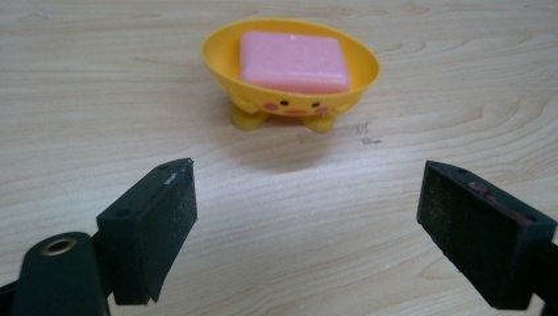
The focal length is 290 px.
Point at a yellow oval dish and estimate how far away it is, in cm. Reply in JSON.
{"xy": [250, 96], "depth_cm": 18.6}
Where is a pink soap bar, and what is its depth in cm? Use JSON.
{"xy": [291, 62], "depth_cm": 19.5}
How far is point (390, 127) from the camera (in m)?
0.258
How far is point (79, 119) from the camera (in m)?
0.208
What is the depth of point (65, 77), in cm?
22.3
